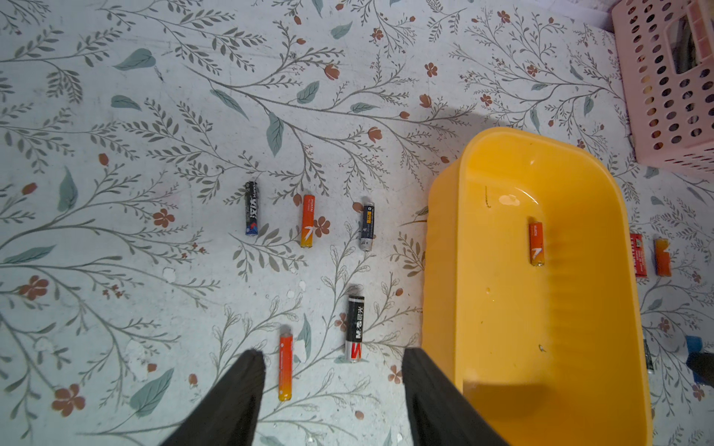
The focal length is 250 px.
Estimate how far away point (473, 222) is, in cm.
25.0
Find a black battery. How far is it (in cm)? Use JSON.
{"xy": [251, 186], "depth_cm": 21.0}
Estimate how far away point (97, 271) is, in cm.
18.4
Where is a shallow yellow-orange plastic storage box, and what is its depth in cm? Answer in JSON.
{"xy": [534, 333], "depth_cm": 24.2}
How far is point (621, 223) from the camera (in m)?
0.208
